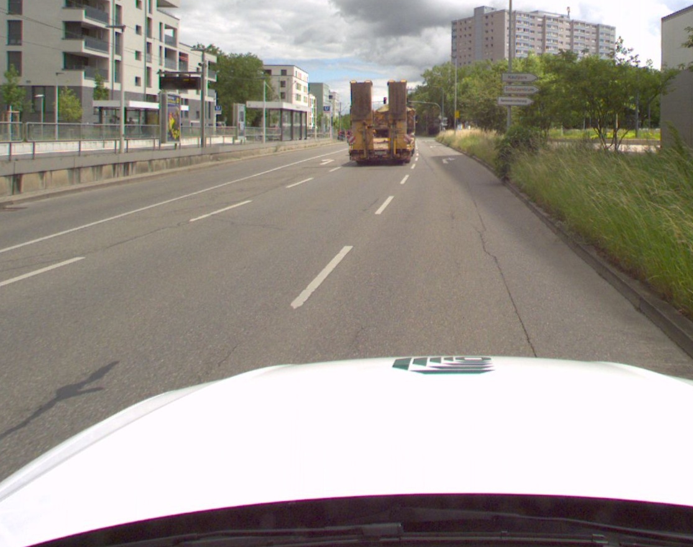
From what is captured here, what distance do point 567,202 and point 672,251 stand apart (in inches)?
146

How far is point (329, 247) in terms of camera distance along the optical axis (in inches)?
326

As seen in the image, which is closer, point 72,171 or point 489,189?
point 489,189

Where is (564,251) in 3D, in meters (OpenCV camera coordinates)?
(2.74, -0.25, 7.40)

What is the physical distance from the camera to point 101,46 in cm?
6054

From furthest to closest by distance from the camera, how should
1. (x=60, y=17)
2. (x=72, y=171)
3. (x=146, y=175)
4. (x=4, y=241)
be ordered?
(x=60, y=17), (x=146, y=175), (x=72, y=171), (x=4, y=241)

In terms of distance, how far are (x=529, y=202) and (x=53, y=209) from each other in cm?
971

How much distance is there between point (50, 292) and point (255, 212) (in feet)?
18.3

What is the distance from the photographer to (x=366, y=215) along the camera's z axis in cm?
1096

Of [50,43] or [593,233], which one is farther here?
[50,43]

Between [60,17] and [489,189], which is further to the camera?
[60,17]

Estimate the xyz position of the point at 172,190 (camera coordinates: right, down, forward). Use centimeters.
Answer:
(-442, -218, 1641)

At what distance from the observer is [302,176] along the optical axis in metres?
19.9

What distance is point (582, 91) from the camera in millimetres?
15939

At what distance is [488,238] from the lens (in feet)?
27.7

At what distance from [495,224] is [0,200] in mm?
10871

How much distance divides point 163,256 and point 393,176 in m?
12.4

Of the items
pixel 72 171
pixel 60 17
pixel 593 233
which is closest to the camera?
pixel 593 233

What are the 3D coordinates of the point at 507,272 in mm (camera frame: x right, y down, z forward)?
(1749, -4, 6479)

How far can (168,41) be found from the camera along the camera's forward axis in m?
75.6

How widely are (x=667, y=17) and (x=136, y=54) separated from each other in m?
60.8

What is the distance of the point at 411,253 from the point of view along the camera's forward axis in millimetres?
7766

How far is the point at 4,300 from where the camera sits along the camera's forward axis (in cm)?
633
